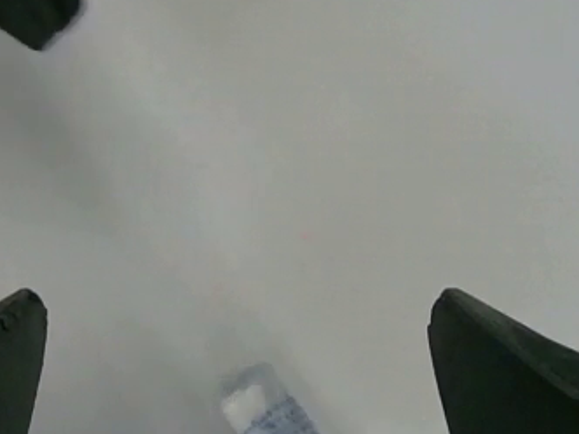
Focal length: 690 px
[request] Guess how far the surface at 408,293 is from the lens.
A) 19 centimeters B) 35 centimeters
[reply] B) 35 centimeters
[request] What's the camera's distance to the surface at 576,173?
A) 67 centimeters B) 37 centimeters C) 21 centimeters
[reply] B) 37 centimeters
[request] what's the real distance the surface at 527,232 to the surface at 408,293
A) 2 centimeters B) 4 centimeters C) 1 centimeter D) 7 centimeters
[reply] D) 7 centimeters
